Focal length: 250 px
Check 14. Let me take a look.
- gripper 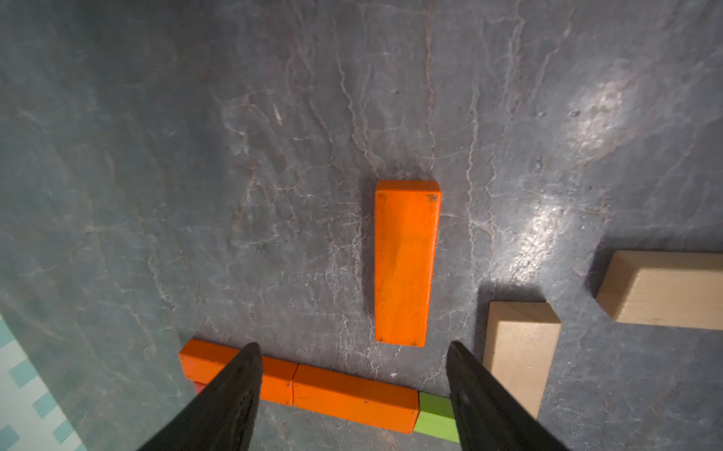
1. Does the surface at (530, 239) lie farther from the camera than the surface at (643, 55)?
yes
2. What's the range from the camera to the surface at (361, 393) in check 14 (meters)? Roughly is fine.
~0.18 m
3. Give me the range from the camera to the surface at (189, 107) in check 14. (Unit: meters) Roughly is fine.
~0.13 m
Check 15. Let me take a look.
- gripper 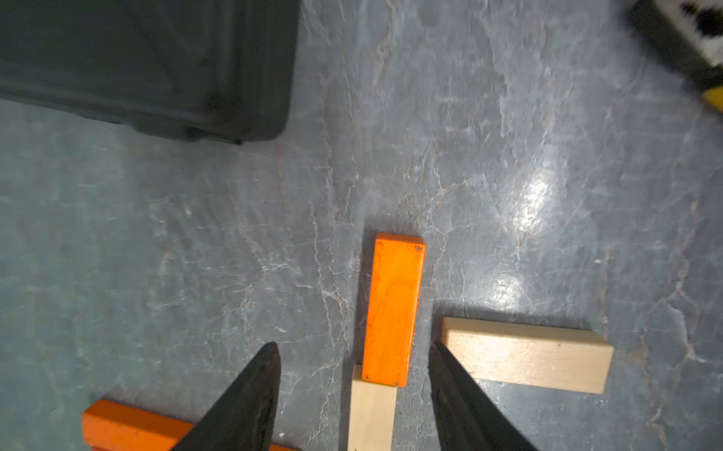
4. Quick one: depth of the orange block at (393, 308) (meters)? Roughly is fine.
~0.15 m
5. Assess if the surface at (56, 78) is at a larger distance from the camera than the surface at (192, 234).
no
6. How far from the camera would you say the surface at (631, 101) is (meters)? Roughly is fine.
~0.13 m
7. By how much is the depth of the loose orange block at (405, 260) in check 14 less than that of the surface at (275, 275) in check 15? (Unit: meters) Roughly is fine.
0.05 m
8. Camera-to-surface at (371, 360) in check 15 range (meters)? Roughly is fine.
~0.16 m
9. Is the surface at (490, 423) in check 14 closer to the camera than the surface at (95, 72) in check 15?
yes
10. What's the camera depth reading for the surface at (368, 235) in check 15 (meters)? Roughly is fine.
~0.16 m
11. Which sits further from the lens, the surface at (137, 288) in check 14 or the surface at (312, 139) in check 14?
the surface at (137, 288) in check 14
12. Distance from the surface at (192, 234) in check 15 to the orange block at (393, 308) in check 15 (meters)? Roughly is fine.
~0.14 m
